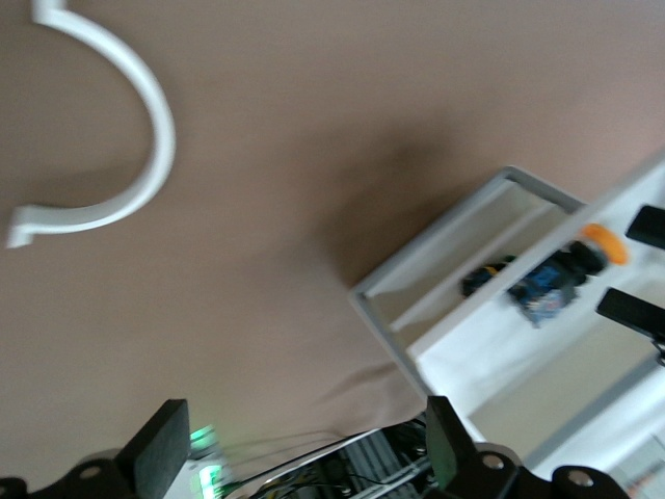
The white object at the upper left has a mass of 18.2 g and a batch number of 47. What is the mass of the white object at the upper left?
18.2 g

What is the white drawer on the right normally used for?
It is used for storing things.

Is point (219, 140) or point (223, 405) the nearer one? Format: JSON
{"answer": "point (219, 140)"}

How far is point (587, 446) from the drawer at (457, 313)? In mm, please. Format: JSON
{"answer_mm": 184}

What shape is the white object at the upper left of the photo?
It is curved like an arc or half ring.

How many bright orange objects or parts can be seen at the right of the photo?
One

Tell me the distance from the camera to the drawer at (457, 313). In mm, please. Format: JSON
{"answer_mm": 327}

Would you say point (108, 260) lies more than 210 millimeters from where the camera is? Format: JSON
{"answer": true}

